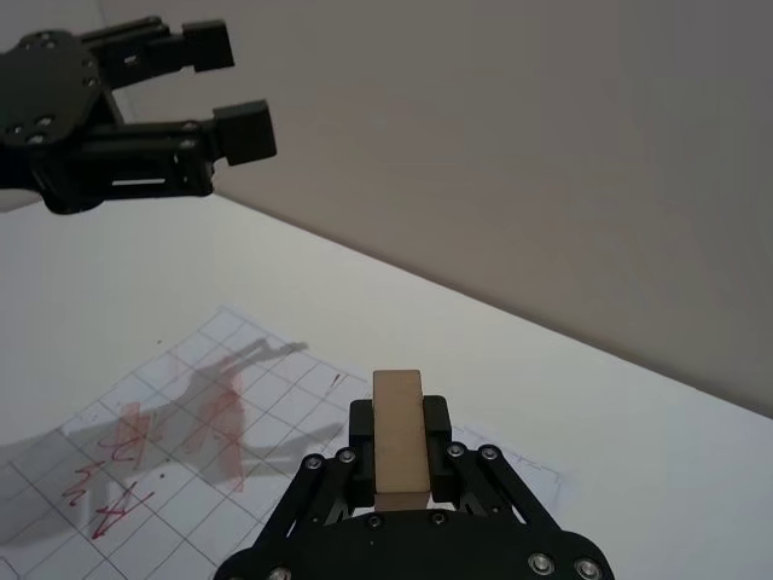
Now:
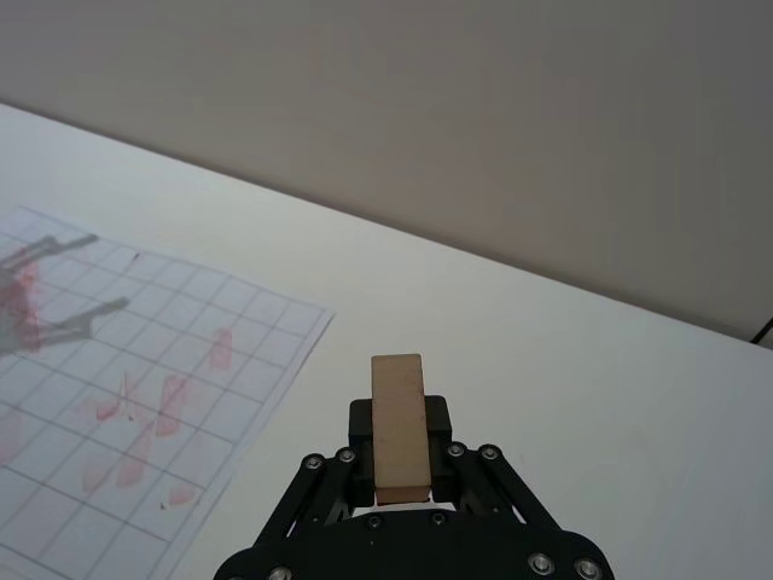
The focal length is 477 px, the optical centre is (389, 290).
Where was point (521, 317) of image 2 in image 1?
out of view
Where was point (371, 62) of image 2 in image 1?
[639, 186]
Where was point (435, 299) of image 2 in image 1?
[702, 481]
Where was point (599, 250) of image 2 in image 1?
out of view
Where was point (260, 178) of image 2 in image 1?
[461, 292]
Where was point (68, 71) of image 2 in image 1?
[281, 174]
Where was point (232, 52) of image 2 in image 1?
[461, 165]
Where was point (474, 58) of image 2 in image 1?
out of view
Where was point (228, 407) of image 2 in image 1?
out of view
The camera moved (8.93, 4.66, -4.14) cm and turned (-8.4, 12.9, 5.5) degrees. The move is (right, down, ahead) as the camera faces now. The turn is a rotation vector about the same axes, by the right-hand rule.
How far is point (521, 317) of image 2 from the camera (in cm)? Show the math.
Same point in image 1: out of view, so can't triangulate
Estimated depth ≈ 36.0 cm
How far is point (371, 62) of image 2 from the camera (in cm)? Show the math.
Same point in image 1: (639, 186)
Lens distortion: small
With the camera's turn undone = (639, 186) rotated by (8.4, -12.9, -5.5) degrees = (509, 104)
Parallax in x = 509 - 371 = 138 px
Pixels from centre = 509 - 389 = 120 px
Depth = (focal length * move right - pixels from centre * move ahead) / parallax = (477 * 8.93 - 120 * (-4.14)) / 138 = (4259.61 - (-496.8)) / 138 = 4756.41 / 138 = 34.5 cm
